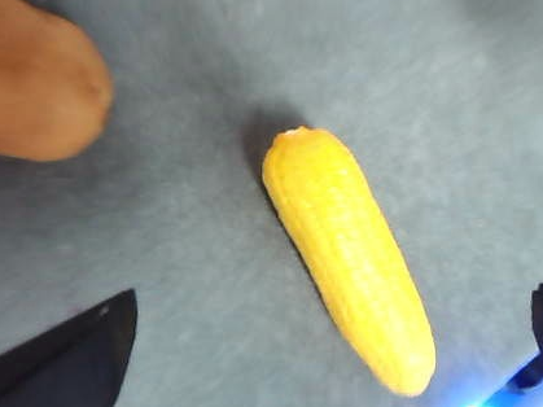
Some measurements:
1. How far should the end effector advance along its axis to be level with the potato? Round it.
Roughly 0.08 metres.
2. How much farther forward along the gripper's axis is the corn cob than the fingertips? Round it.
Roughly 0.11 metres.
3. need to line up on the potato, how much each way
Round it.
0.11 metres left, 0.04 metres up.
